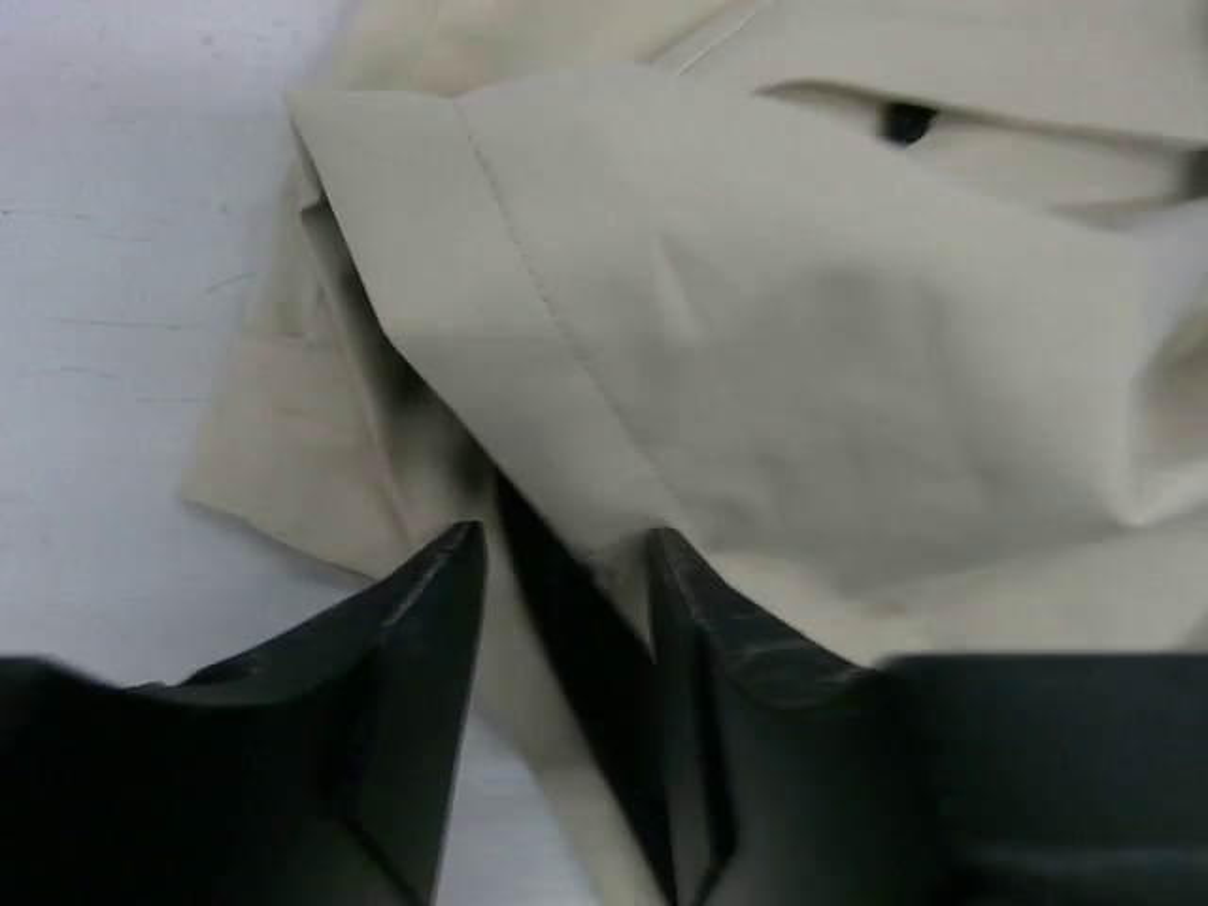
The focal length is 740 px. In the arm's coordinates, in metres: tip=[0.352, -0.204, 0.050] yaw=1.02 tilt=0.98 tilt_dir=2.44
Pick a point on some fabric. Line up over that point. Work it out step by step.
Fabric: pixel (899, 376)
Going straight down, the gripper lands at: (559, 542)
Offset right in the image: about 0.066 m
Offset up in the image: about 0.034 m
Image right, in the arm's axes = (cos(yaw), sin(yaw)) = (cos(1.02), sin(1.02)) = (0.523, 0.852)
Image up, in the arm's axes = (-sin(yaw), cos(yaw)) = (-0.852, 0.523)
Move = offset right * image right + offset up * image up = 0.066 * (0.523, 0.852) + 0.034 * (-0.852, 0.523) = (0.006, 0.074) m
New position = tip + move = (0.352, -0.204) + (0.006, 0.074) = (0.358, -0.130) m
Distance to move = sqrt(0.006^2 + 0.074^2) = 0.074 m
Already lined up (within 0.02 m)? 0.074 >= 0.02, so no
